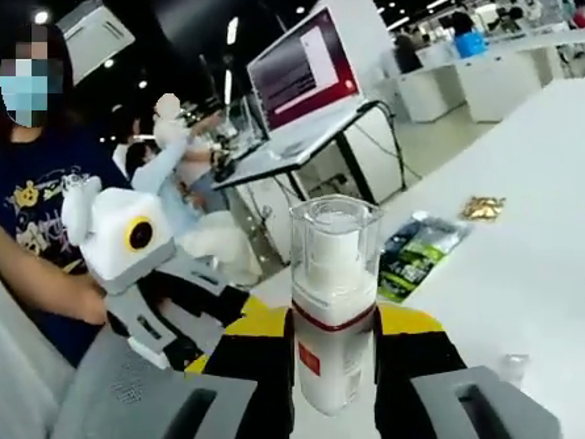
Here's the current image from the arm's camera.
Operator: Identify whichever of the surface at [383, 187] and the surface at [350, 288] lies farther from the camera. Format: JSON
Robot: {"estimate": "surface at [383, 187]"}
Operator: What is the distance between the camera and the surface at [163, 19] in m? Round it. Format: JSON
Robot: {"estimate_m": 0.63}
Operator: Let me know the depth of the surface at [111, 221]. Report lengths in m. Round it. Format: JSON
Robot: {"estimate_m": 0.16}
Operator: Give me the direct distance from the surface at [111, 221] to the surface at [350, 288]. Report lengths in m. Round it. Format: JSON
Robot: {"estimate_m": 0.16}
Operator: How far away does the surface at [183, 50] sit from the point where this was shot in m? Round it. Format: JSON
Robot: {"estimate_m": 0.68}
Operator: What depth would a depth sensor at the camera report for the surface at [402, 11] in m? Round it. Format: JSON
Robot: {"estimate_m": 3.94}
